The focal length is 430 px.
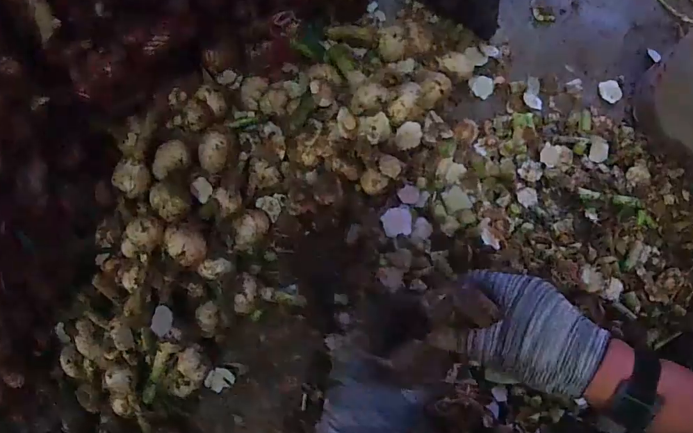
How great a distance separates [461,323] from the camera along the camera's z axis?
0.966 ft

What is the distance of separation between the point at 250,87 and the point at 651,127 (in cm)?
59.5

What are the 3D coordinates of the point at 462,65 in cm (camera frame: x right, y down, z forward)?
(15.6, -22.5, 58.4)

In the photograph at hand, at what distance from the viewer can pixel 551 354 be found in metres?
0.252

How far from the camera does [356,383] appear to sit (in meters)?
0.297

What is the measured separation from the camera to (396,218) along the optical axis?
0.585 meters

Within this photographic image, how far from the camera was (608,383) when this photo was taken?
23.1cm

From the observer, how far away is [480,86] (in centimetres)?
61.1

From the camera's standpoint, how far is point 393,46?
1.794ft

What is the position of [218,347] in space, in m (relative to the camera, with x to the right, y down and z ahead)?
(-0.198, 0.183, 0.597)

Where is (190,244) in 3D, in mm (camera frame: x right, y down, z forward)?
(-192, 28, 496)

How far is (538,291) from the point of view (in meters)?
0.277

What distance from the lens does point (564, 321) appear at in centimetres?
26.0
